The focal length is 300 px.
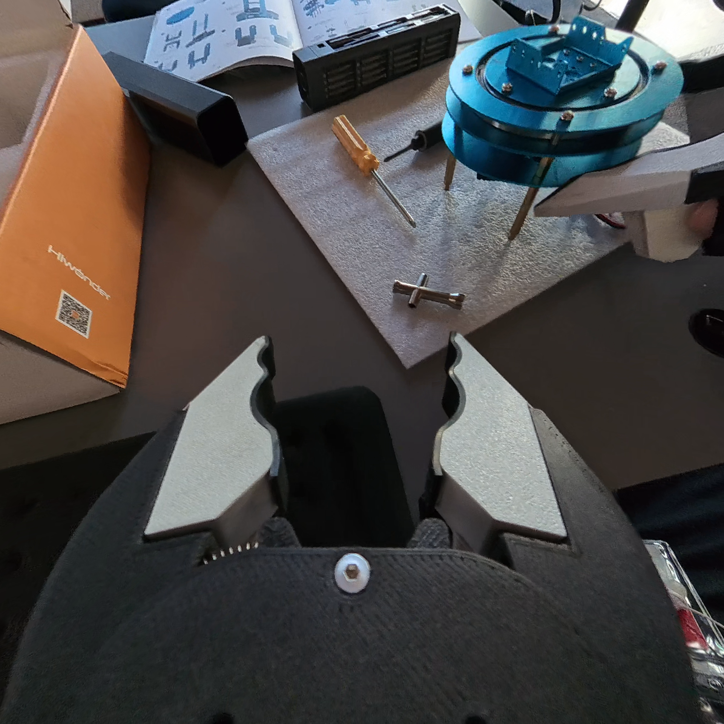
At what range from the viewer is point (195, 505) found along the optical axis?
65 millimetres

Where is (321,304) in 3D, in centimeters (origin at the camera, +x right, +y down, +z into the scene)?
(-2.8, -3.9, 20.9)

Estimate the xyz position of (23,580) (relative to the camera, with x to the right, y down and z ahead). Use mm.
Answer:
(-147, 95, 132)

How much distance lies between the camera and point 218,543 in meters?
0.06

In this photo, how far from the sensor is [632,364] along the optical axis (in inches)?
6.89

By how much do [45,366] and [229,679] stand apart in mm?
180

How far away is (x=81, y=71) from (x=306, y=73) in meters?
0.17

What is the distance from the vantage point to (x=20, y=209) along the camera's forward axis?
144 millimetres

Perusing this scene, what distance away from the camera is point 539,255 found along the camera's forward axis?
210 mm

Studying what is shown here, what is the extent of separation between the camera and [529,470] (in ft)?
0.23

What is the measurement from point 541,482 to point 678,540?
14.6cm

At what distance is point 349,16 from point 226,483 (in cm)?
56.0

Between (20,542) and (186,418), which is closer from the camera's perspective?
(186,418)

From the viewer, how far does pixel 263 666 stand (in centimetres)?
4.1

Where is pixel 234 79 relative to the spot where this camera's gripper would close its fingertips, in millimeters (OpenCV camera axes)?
(-146, -311, 197)

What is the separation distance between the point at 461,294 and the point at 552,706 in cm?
19.0

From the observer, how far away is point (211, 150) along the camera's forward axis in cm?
26.8

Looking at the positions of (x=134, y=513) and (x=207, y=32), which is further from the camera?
(x=207, y=32)

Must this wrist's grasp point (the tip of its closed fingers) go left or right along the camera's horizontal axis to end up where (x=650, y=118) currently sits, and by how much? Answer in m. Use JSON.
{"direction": "right", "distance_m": 0.140}

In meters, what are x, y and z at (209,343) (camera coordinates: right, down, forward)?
(-0.101, -0.012, 0.202)

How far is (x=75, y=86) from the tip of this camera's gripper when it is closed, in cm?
26.9

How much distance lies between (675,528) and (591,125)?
0.20 metres

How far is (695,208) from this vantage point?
0.484 feet

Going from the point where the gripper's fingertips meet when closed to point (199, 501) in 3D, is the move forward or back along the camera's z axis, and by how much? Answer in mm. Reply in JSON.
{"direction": "back", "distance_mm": 88}

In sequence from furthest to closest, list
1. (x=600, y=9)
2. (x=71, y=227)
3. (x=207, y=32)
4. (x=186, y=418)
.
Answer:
(x=600, y=9)
(x=207, y=32)
(x=71, y=227)
(x=186, y=418)

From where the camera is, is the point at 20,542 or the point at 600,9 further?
the point at 600,9

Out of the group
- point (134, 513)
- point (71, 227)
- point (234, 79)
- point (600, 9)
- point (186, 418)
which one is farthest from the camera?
point (600, 9)
